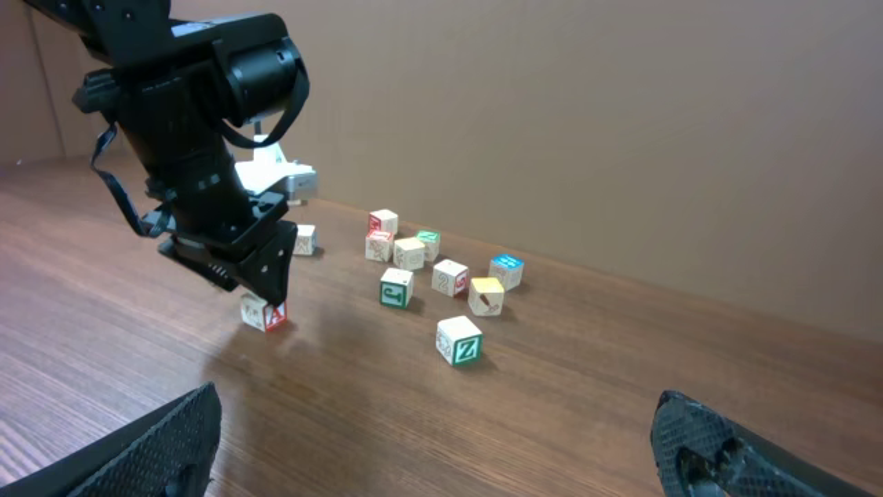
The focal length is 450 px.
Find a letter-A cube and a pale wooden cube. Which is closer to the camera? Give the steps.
Letter-A cube: pixel (458, 337), depth ≈ 39.1 cm
Pale wooden cube: pixel (449, 271), depth ≈ 50.4 cm
Depths: 39.1 < 50.4
Closer to the camera: letter-A cube
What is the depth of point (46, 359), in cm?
36.0
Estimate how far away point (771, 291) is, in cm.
53.4
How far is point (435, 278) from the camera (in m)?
0.518
